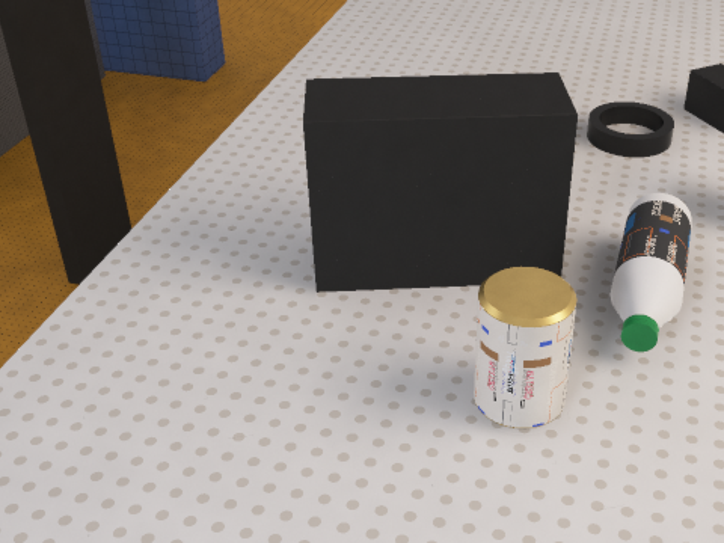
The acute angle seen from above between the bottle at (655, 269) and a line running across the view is 71 degrees.
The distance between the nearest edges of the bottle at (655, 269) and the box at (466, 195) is 2.0 in.
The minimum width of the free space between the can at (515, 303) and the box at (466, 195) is 4.8 in.
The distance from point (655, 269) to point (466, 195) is 7.0 in.
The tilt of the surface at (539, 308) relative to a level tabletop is 0 degrees.
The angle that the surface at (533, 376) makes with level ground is 90 degrees.
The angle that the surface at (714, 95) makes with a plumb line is 0 degrees.
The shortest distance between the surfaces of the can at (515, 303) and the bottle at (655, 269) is 2.4 in.
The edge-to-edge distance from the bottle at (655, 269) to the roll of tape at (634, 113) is 7.2 in.
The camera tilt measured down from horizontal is 35 degrees.
